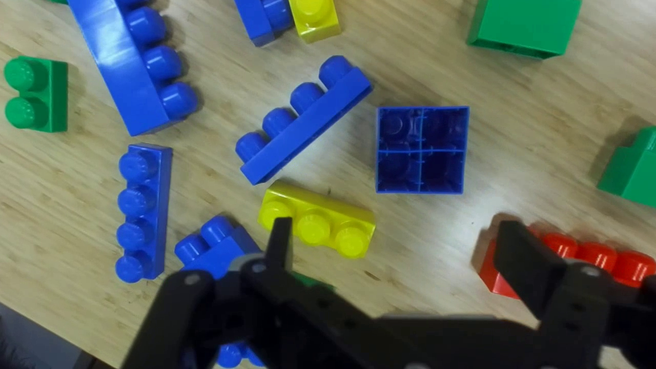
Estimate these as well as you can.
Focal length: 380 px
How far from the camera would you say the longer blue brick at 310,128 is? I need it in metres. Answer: 0.305 metres.
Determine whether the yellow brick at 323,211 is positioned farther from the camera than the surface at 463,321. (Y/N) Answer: Y.
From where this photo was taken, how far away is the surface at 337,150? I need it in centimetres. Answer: 33.7 centimetres.
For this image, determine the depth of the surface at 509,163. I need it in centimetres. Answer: 32.5 centimetres.
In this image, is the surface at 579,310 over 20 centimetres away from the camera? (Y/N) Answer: N.
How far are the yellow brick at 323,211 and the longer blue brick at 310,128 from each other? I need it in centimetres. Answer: 6.9 centimetres.
